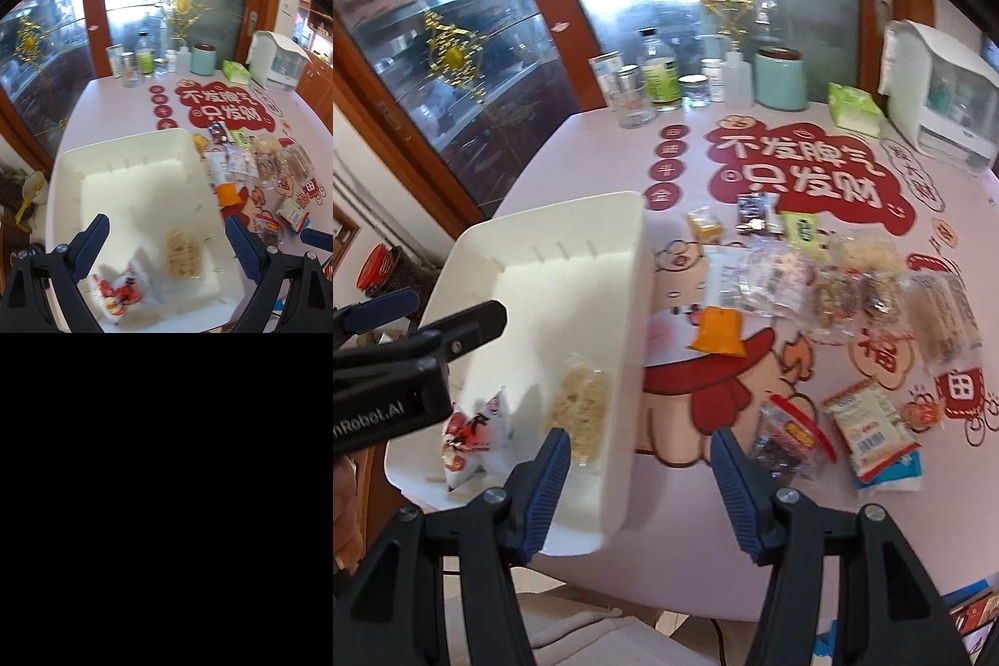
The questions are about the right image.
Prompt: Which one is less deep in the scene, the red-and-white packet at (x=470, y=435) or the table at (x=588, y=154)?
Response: the red-and-white packet

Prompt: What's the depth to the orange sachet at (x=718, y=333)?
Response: about 11.0 inches

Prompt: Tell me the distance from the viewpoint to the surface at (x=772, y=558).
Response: about 2.4 inches

